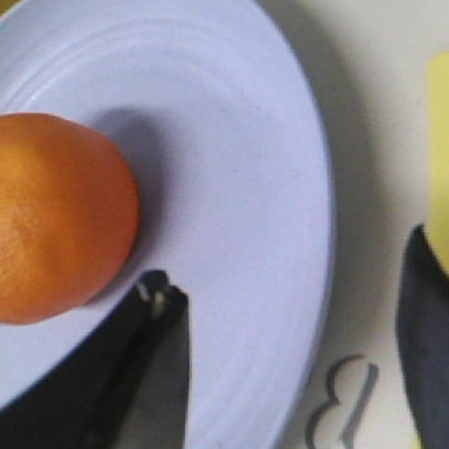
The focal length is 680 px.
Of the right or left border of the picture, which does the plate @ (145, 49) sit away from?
right
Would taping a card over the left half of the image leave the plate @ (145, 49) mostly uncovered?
no
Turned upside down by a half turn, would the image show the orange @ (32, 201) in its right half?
yes
